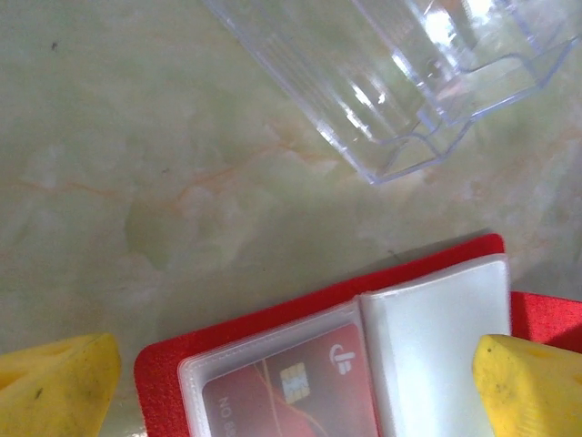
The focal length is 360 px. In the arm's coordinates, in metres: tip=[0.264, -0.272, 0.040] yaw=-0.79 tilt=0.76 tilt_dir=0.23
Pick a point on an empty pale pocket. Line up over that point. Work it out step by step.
Empty pale pocket: pixel (436, 337)
Spot straight below the gripper: (269, 319)
Gap right in the image ≈ 0.063 m
Gap up in the image ≈ -0.009 m
Image right, in the arm's axes = (cos(yaw), sin(yaw)) = (cos(-0.79), sin(-0.79)) = (0.704, -0.710)
Image up, in the arm's axes = (-sin(yaw), cos(yaw)) = (0.710, 0.704)
Move = gap right · image right + gap up · image up = 0.063 · (0.704, -0.710) + (-0.009) · (0.710, 0.704) = (0.038, -0.051) m
New position = tip + move = (0.264, -0.272) + (0.038, -0.051) = (0.302, -0.323) m
Distance to move = √(0.038² + (-0.051)²) = 0.064 m
Lined up before the move (within 0.02 m)? 0.064 ≥ 0.02, so no
